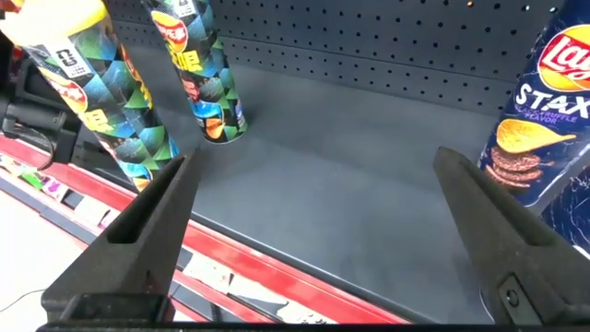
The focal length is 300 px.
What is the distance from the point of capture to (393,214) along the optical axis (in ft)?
1.027

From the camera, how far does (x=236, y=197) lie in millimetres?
343

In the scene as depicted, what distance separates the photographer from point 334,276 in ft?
0.903

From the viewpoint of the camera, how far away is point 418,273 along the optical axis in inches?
10.66

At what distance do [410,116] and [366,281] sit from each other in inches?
9.52

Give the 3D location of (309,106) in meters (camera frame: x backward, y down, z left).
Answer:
(-0.443, -0.089, -0.024)

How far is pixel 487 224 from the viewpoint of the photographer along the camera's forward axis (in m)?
0.092

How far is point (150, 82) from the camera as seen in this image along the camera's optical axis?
546 mm

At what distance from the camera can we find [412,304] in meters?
0.254

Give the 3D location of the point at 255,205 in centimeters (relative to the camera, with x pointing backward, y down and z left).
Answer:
(-33.4, 4.2, 4.1)

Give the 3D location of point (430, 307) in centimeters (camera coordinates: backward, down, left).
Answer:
(-25.2, 11.8, -11.5)

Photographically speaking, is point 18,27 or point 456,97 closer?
point 18,27

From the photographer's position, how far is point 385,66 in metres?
0.418

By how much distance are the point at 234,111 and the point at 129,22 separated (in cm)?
40.8

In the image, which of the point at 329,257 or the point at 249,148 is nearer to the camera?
the point at 329,257

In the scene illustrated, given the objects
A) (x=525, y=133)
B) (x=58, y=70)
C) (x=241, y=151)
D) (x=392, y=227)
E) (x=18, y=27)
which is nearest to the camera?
(x=18, y=27)

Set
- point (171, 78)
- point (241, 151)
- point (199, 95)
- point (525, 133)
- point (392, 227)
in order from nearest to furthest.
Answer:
point (525, 133) < point (392, 227) < point (199, 95) < point (241, 151) < point (171, 78)

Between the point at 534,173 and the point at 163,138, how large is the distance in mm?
354

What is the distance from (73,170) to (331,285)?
38.1 cm

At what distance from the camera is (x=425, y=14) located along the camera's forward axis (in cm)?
34.8

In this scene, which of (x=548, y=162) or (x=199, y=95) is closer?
(x=548, y=162)

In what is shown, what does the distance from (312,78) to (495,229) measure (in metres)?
0.433

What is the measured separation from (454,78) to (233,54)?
1.173 ft
